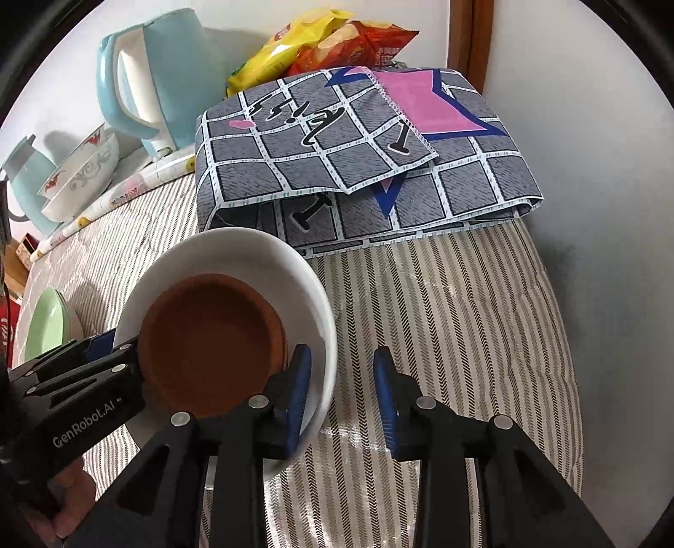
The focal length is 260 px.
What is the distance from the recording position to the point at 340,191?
0.510ft

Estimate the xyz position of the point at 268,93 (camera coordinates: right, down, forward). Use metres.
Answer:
(-0.065, -0.172, 0.177)

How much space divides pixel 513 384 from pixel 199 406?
0.579ft

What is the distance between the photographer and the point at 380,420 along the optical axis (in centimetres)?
12.9

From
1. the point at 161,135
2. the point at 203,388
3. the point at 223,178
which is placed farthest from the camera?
the point at 161,135

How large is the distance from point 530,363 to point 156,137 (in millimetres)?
418

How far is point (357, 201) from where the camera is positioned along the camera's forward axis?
0.585 ft

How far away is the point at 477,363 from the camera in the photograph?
5.37 inches

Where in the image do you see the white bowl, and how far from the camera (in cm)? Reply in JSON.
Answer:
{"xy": [312, 274], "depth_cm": 10.3}

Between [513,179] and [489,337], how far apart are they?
11.1cm

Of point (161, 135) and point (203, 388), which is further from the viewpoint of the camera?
point (161, 135)

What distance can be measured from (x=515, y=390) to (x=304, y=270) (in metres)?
0.144

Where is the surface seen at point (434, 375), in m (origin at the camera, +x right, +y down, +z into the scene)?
(0.053, 0.051, 0.137)

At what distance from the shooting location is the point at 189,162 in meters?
0.223

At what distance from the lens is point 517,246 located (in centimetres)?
16.8

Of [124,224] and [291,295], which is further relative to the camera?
[124,224]

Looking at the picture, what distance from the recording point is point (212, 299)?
0.118 meters

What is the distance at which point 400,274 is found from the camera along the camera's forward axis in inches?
6.59
